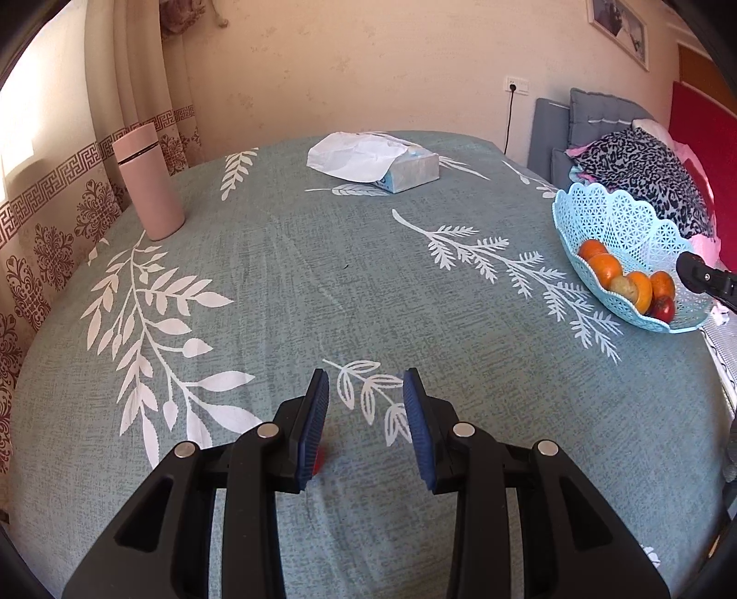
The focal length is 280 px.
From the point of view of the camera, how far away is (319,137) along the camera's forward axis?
468 mm

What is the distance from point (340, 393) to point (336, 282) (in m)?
0.10

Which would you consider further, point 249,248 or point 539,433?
point 249,248

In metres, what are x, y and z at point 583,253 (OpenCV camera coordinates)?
(0.216, -0.050, 0.218)

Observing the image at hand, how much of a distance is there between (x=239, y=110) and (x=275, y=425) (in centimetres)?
124.1

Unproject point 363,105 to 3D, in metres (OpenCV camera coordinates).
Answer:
(-0.008, -0.848, 1.002)

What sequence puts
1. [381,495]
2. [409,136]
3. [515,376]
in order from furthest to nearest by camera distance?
[409,136]
[515,376]
[381,495]

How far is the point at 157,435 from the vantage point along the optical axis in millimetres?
138

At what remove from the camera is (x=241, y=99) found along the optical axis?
841mm

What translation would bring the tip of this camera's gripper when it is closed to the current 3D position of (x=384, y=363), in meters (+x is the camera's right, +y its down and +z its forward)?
(0.013, 0.003, 0.049)

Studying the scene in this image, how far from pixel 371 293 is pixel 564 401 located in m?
0.17

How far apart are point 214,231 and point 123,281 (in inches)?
5.24

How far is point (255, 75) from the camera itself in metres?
0.79

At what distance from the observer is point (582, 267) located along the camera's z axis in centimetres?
18.4

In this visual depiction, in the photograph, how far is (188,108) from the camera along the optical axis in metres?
0.74

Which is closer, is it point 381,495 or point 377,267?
point 381,495

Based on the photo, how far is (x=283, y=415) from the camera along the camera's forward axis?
85 millimetres

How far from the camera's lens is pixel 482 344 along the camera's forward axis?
0.18 metres

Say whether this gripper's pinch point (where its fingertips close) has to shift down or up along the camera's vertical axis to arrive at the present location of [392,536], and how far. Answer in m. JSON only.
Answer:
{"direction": "down", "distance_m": 0.079}

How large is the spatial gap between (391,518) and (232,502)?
0.330 ft

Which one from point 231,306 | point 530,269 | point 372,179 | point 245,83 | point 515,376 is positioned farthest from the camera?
point 245,83

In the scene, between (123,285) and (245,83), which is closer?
(123,285)

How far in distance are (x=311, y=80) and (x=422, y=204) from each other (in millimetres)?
1004

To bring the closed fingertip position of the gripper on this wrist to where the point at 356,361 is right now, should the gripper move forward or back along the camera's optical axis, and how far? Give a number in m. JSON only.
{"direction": "forward", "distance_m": 0.052}

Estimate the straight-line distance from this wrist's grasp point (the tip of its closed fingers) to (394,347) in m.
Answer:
0.06

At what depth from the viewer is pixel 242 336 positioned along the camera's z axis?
198mm

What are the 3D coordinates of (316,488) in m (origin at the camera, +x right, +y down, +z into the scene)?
(-0.026, 0.096, 0.125)
